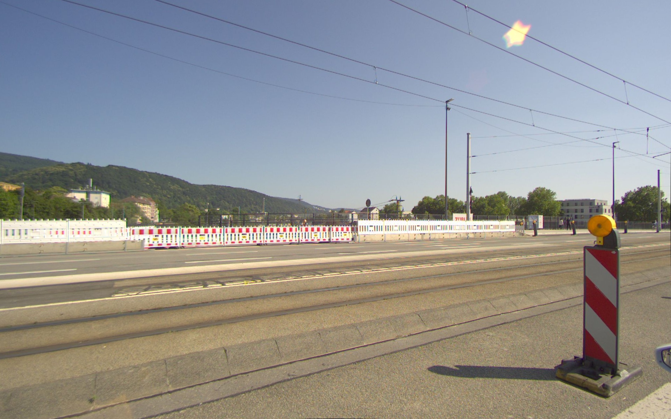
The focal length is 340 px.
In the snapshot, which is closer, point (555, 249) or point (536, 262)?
point (536, 262)

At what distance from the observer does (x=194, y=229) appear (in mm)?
18157

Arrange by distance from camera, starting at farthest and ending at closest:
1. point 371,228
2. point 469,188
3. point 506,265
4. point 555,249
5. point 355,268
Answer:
point 469,188 → point 371,228 → point 555,249 → point 506,265 → point 355,268

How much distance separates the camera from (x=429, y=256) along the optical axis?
11.2 metres

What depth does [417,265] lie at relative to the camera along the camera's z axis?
29.3ft

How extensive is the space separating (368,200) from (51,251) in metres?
19.4

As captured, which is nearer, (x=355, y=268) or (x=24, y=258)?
(x=355, y=268)

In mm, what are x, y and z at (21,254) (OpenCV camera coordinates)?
(-13032, 1659, 14167)

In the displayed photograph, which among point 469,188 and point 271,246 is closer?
point 271,246

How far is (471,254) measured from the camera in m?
11.9

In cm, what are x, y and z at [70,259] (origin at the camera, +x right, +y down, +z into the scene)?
(-955, 162, 1230)

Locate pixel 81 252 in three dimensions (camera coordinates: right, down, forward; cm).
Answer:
(-1098, 167, 1475)

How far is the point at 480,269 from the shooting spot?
8.28m

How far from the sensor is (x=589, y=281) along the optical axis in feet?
10.8

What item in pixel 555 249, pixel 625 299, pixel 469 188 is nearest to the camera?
pixel 625 299

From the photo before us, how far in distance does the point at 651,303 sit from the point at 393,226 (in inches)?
727

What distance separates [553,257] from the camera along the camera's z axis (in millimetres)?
10720

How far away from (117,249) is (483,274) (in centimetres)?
1578

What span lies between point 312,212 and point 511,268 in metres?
22.9

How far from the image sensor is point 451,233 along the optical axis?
90.0 ft

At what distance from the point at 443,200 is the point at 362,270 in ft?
86.3

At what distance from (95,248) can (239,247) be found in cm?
626

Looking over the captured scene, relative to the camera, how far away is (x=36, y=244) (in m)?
14.5
